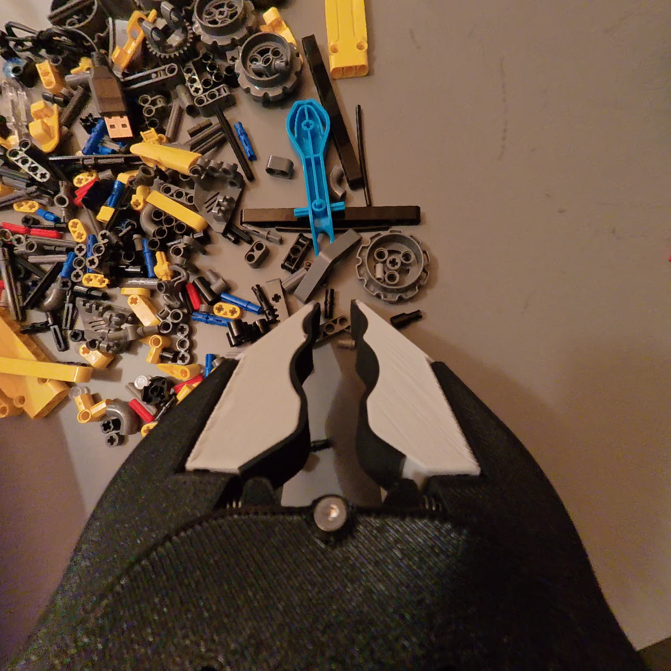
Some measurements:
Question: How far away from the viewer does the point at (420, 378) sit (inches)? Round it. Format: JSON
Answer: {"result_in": 3}

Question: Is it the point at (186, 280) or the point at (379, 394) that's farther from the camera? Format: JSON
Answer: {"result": "point at (186, 280)"}

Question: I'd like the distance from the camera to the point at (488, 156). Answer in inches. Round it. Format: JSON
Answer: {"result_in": 7}

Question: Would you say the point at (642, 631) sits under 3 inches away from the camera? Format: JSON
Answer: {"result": false}

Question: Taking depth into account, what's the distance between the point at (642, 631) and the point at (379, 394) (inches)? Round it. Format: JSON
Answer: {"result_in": 7}

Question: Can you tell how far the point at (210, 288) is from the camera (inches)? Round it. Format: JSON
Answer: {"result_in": 6}

